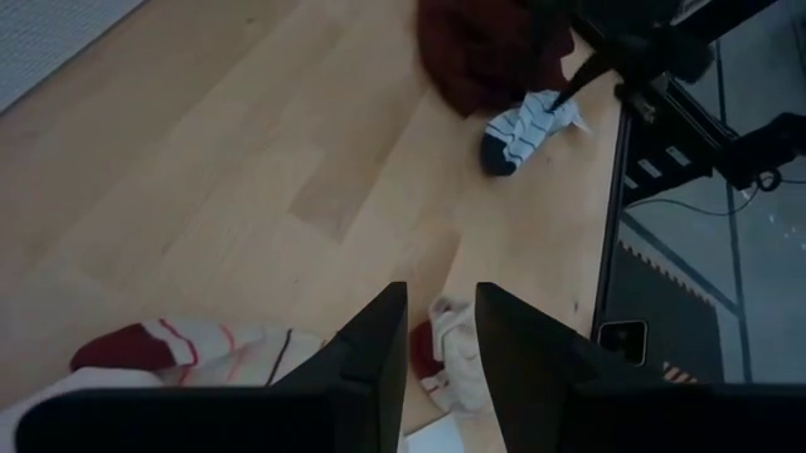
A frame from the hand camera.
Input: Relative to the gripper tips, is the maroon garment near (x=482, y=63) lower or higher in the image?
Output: higher
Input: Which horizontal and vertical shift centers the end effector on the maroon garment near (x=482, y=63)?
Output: right 0.064 meters and up 0.073 meters
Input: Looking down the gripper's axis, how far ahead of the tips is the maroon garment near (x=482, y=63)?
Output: 0.334 meters
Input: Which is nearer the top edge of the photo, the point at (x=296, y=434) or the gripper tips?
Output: the gripper tips
